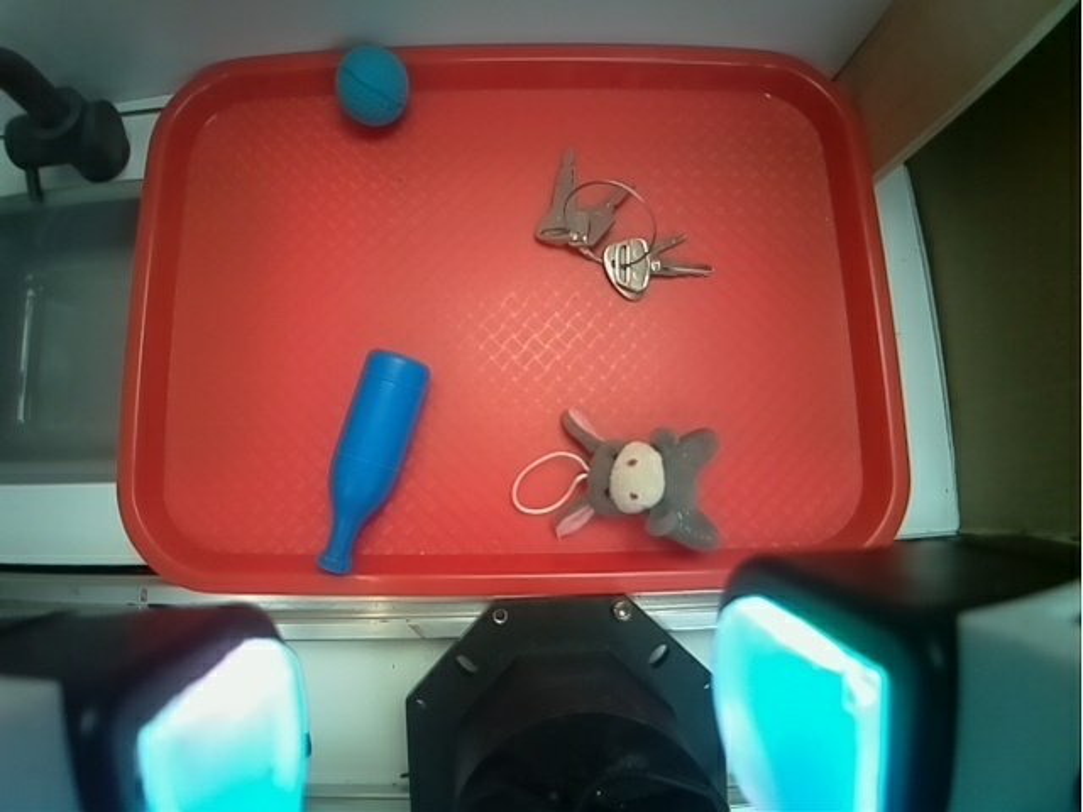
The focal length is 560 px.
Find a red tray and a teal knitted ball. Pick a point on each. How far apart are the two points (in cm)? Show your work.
Red tray: at (254, 252), depth ≈ 30.8 cm
Teal knitted ball: at (374, 83), depth ≈ 29.5 cm
Gap in the image plane ≈ 11.3 cm
Depth gap = 30.8 − 29.5 = 1.3 cm
Total distance = √(gap in the image plane² + depth gap²) = √(11.3² + 1.3²) = 11.4 cm
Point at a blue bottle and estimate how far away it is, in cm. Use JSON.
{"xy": [374, 452], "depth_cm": 26.8}
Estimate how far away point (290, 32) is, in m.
0.298
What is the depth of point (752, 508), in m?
0.295
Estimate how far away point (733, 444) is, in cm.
29.8
